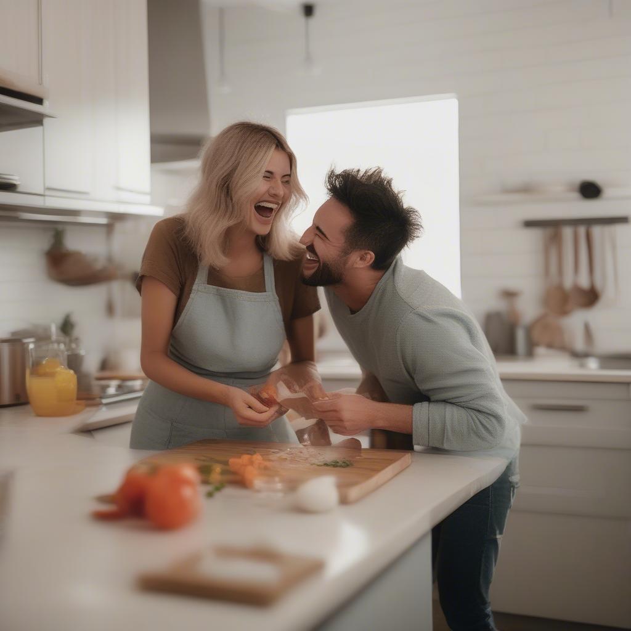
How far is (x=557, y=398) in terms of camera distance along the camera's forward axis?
2852mm

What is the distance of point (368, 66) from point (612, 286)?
5.26 feet

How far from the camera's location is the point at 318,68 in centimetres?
380

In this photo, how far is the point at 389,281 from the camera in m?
1.66

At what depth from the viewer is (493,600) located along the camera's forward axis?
2908mm

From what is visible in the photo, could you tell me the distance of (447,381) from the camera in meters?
1.51

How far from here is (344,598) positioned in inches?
33.9

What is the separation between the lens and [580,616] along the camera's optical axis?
9.23 feet

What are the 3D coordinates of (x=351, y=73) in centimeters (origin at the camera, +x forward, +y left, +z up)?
(376, -18, 123)

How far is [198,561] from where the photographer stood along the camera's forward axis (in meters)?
0.88

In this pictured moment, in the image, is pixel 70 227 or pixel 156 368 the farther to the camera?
pixel 70 227

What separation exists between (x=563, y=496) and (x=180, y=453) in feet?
6.08

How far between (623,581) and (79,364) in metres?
2.19

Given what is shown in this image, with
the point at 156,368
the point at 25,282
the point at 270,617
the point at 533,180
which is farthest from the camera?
the point at 533,180

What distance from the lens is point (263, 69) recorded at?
3908mm

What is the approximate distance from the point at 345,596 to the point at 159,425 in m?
1.12

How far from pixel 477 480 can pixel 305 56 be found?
9.65 feet

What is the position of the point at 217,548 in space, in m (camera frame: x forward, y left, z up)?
(0.93, 0.12, -0.29)

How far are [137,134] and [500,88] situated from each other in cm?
169

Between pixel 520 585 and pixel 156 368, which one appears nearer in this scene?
pixel 156 368

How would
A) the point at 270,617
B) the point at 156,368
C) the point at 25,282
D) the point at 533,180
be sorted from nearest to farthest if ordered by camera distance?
the point at 270,617
the point at 156,368
the point at 25,282
the point at 533,180

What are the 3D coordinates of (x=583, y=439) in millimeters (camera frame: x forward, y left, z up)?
(2805, -1021, -470)
